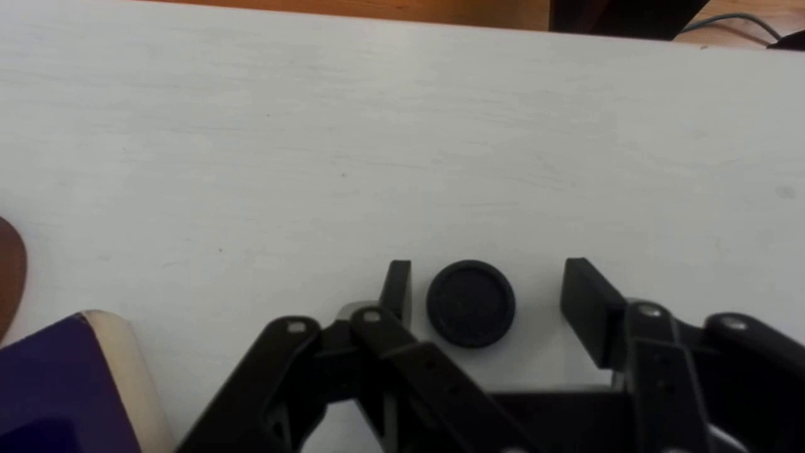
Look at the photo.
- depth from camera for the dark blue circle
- 6 inches.
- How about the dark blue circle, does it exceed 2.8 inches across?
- no
